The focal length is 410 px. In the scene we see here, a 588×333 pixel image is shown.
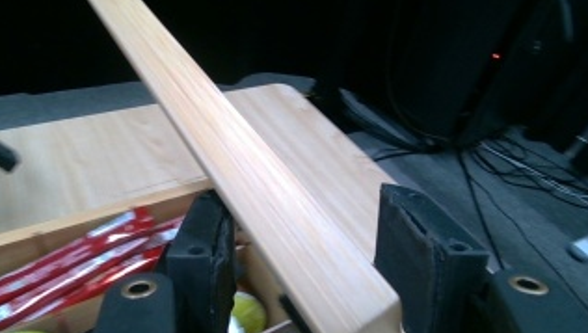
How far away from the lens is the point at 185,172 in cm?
46.0

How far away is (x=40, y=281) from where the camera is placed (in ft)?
0.881

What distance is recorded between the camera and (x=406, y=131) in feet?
5.807

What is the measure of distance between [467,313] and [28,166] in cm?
47.2

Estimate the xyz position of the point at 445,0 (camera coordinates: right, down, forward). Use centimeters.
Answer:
(51.2, -56.1, 142.7)

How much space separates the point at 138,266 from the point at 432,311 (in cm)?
24.4

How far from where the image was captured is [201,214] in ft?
0.284

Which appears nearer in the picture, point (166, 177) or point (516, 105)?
point (166, 177)

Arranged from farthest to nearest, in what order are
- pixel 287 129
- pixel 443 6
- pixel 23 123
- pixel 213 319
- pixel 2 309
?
pixel 443 6
pixel 23 123
pixel 287 129
pixel 2 309
pixel 213 319

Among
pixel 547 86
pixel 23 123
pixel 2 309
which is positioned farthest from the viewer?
pixel 547 86

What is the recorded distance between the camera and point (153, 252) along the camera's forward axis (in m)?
0.292

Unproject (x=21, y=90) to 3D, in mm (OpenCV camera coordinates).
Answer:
(-946, -265, 1362)

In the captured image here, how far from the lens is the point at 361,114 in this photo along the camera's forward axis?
1.774 m

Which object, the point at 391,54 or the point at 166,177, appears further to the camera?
the point at 391,54

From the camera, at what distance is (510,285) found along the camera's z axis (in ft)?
0.221

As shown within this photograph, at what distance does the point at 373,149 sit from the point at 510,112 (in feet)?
2.177

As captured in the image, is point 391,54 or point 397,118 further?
point 397,118

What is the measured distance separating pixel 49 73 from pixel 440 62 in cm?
139.4

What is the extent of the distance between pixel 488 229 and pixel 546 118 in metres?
0.809

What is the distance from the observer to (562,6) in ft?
4.205

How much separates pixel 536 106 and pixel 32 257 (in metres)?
2.169

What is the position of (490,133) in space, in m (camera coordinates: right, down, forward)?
(0.881, -0.148, 1.875)

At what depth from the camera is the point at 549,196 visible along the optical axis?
1.702 m
